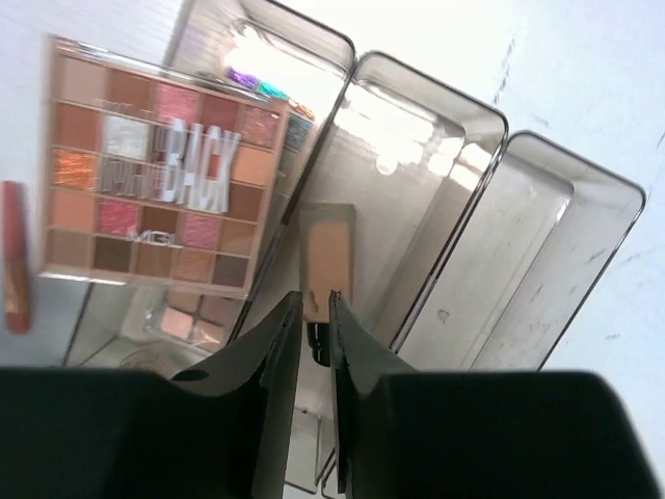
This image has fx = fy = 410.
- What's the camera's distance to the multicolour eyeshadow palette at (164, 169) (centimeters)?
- ~19.0 centimeters.
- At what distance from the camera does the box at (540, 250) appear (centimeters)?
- ~26.6 centimeters.
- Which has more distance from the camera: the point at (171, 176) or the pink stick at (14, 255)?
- The pink stick at (14, 255).
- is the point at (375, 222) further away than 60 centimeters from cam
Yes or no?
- No.
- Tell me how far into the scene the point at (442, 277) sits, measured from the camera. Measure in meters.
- ~0.271 meters.
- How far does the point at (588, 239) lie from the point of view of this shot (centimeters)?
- ~26.5 centimeters.
